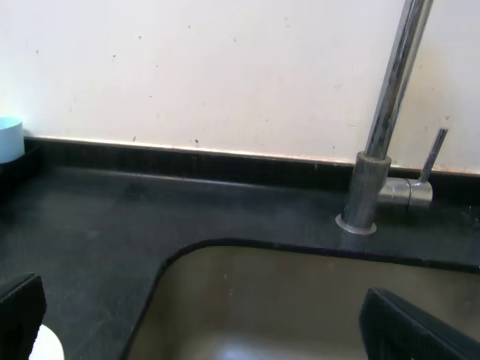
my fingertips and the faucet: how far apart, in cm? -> Estimated at 33.5 centimeters.
